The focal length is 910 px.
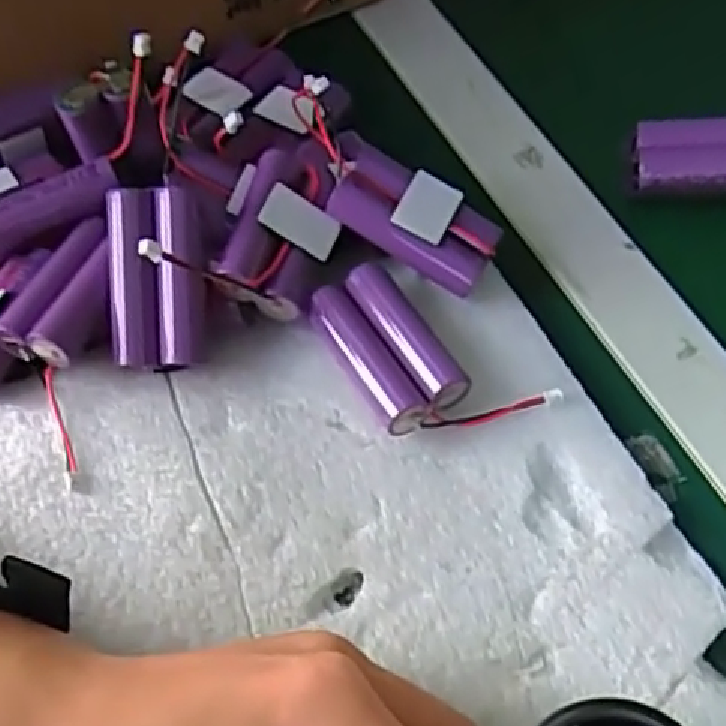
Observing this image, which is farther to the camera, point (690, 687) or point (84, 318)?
point (84, 318)

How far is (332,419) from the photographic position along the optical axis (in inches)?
13.80

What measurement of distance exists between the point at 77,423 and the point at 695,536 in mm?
236

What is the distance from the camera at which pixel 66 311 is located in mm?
375

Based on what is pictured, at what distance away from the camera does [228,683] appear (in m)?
0.232

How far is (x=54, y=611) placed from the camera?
27.8cm

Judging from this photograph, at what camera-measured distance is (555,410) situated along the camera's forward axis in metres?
0.343

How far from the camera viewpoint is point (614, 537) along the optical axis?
1.028ft

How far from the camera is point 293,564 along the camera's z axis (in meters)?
0.320

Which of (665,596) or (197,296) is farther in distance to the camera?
(197,296)

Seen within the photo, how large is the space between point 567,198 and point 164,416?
0.669ft

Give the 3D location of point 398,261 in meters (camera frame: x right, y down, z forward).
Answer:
(0.015, -0.041, 0.380)

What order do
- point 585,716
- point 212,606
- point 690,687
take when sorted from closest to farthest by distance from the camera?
point 585,716, point 690,687, point 212,606

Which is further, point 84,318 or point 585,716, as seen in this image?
point 84,318

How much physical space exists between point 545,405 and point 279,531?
0.360 feet

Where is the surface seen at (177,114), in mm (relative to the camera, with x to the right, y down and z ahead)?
(-87, -116, 452)

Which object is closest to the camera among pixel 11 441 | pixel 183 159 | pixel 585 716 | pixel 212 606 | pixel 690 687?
pixel 585 716

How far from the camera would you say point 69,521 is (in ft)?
1.098

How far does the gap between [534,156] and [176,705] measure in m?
0.307

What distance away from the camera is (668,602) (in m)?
0.299

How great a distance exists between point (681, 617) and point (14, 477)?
0.245 meters

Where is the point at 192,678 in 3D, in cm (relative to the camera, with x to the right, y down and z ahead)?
(-4.4, 8.3, 23.5)

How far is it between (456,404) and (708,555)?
0.105 meters
